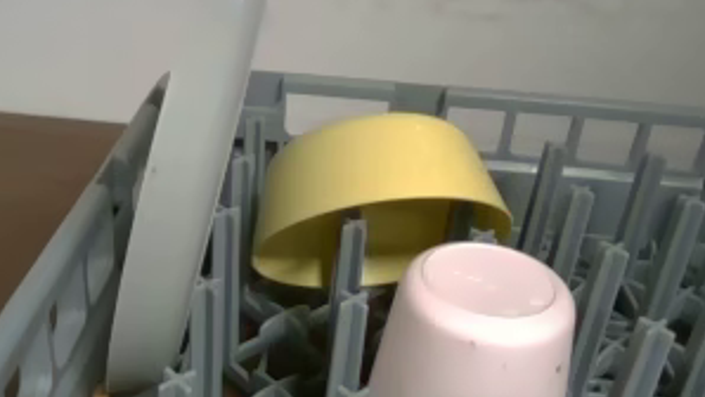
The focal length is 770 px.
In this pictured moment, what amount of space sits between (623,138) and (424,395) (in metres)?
0.315

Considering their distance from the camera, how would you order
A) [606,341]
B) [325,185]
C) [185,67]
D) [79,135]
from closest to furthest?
1. [185,67]
2. [325,185]
3. [606,341]
4. [79,135]

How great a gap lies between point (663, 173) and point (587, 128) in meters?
0.054

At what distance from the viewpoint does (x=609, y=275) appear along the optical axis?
0.347m

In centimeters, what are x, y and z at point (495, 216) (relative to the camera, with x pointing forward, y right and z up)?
(34.7, 6.2, -0.8)

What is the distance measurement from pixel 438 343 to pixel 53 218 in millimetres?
325

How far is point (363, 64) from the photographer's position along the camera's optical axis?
0.611 m

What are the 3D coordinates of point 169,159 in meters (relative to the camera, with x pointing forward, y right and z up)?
(0.230, -0.056, 0.012)

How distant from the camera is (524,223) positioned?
1.593 ft

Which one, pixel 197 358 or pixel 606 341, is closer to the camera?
pixel 197 358

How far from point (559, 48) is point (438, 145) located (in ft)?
1.035

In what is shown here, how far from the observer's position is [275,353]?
0.373 m

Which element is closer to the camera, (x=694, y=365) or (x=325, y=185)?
(x=325, y=185)

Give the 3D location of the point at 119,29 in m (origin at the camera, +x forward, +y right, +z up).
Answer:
(0.598, -0.185, 0.134)

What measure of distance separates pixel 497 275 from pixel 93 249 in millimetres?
162

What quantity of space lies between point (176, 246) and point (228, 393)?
0.134m

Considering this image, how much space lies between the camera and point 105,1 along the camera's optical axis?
23.14 inches

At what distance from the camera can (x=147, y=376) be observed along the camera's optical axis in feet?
0.846

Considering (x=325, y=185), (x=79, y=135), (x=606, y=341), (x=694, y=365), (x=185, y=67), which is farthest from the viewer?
(x=79, y=135)

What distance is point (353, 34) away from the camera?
0.601 m

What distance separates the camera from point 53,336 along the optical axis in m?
0.267

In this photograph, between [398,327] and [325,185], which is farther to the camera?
[325,185]

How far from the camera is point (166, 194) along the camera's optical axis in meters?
0.232
